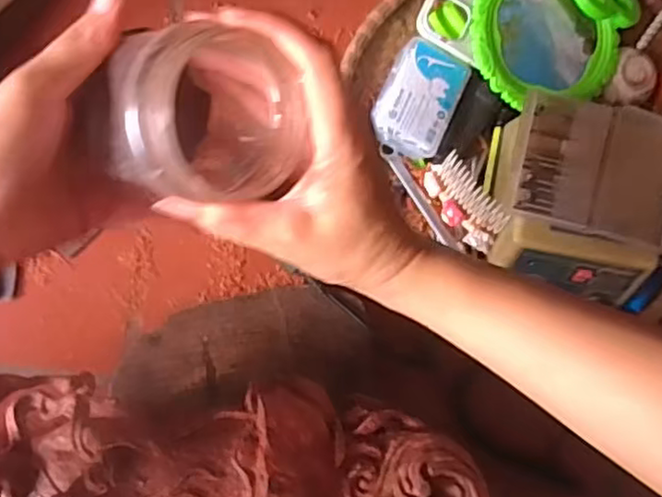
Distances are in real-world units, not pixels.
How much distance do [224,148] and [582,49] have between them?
13.69 inches

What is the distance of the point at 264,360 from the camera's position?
492 mm

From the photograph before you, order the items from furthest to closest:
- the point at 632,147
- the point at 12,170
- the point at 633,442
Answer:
1. the point at 632,147
2. the point at 633,442
3. the point at 12,170

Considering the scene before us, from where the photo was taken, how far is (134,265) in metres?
0.538

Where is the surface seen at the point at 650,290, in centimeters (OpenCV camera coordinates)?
(26.1, 3.4, 55.1)

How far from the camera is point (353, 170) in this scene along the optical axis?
28.5 cm

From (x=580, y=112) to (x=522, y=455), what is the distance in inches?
10.82

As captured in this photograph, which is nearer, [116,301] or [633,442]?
[633,442]

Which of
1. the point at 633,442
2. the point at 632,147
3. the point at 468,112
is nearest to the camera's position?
the point at 633,442

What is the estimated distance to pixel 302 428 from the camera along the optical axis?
1.040 feet

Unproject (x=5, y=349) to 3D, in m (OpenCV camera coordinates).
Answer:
(-0.267, 0.082, 0.534)

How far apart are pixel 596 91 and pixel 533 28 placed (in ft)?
0.241

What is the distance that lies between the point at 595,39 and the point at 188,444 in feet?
1.456

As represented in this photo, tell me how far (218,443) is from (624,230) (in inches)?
13.19

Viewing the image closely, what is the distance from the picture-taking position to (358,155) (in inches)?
11.25

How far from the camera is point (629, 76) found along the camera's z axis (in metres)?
0.545

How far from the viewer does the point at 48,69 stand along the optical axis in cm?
26.0

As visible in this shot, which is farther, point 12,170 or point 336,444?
point 336,444

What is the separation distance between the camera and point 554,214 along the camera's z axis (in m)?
0.487

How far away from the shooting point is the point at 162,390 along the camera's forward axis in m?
0.490

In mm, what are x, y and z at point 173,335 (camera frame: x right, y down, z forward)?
(-124, 68, 517)

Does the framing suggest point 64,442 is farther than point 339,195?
Yes

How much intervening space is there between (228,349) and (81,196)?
0.218 m
